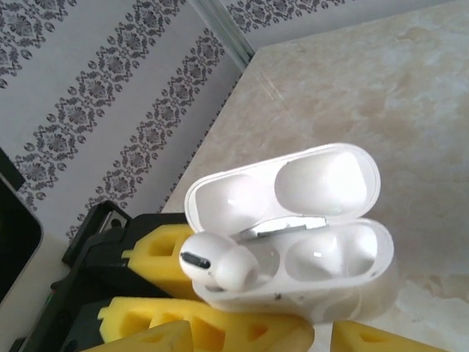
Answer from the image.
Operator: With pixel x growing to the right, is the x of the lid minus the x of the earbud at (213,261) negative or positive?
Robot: positive
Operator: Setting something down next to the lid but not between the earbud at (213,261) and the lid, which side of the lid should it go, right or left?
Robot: right
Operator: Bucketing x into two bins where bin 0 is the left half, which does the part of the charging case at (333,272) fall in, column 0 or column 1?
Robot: column 1
